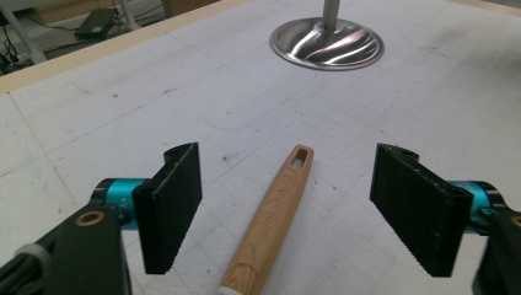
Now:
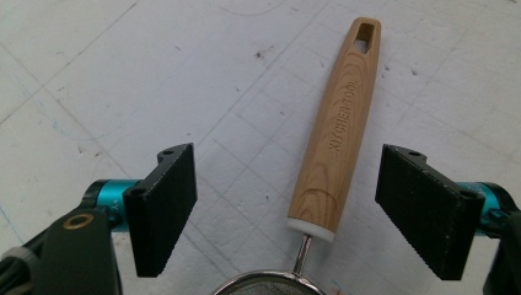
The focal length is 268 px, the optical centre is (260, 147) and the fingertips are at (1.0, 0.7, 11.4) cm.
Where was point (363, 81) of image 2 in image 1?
[292, 188]
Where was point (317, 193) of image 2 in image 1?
[244, 266]
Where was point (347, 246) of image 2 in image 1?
out of view
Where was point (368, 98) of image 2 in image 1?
[295, 201]
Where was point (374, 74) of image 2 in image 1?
[303, 184]
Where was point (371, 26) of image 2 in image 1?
[305, 151]
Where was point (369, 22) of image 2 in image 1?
[304, 149]
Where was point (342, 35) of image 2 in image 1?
[287, 154]
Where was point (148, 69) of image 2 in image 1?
[137, 155]
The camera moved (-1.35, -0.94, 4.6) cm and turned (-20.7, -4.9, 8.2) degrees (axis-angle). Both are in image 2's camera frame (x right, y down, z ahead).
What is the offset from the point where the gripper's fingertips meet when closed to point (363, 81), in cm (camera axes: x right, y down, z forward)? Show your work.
Same point in image 1: (292, 188)
Lens distortion: small
Without the rotation = (292, 188) rotated by (20.7, 4.9, -8.2) degrees = (315, 83)
Shift in x = 315 - 363 = -48 px
Pixels from centre = 315 - 260 = 55 px
Depth = (focal length * move right - pixels from centre * move ahead) / shift = (268 * (-1.35) - 55 * 4.6) / (-48) = (-361.8 - 253) / (-48) = -614.8 / (-48) = 12.8 cm
Right of the camera = (x - centre x) * depth / focal length = (363 - 260) * 12.8 / 268 = 4.9 cm
Down from the camera = (y - centre y) * depth / focal length = (81 - 147) * 12.8 / 268 = -3.2 cm
From the fingertips = (right, down, depth) - fingertips = (4.9, -3.2, 12.8) - (1.0, 0.7, 11.4) = (3.9, -3.9, 1.4) cm
If I closed now, would that point be between the fingertips? no
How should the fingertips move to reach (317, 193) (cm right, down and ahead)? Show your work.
Same point in image 1: (244, 266)
Lens distortion: small
Without the rotation = (244, 266) rotated by (20.7, 4.9, -8.2) degrees = (277, 162)
Shift in x = 277 - 317 = -40 px
Pixels from centre = 277 - 260 = 17 px
Depth = (focal length * move right - pixels from centre * move ahead) / shift = (268 * (-1.35) - 17 * 4.6) / (-40) = (-361.8 - 78.2) / (-40) = -440 / (-40) = 11.0 cm
Right of the camera = (x - centre x) * depth / focal length = (317 - 260) * 11.0 / 268 = 2.3 cm
Down from the camera = (y - centre y) * depth / focal length = (193 - 147) * 11.0 / 268 = 1.9 cm
From the fingertips = (right, down, depth) - fingertips = (2.3, 1.9, 11.0) - (1.0, 0.7, 11.4) = (1.3, 1.2, -0.4) cm
If I closed now, would that point be between the fingertips? yes
